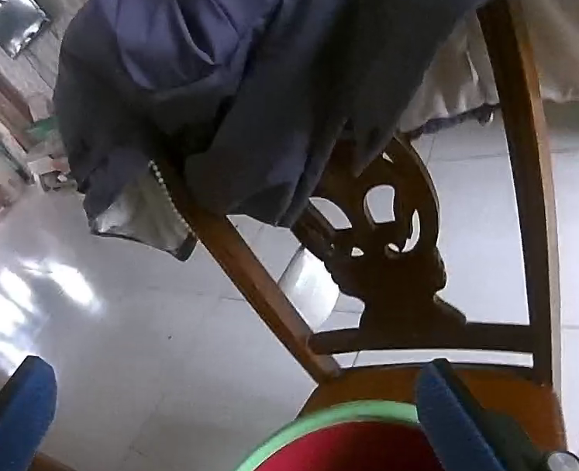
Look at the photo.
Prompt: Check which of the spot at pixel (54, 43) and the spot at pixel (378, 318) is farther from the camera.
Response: The spot at pixel (54, 43)

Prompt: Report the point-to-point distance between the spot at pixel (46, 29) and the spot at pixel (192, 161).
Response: About 2.90 m

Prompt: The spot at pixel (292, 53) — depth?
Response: About 0.32 m

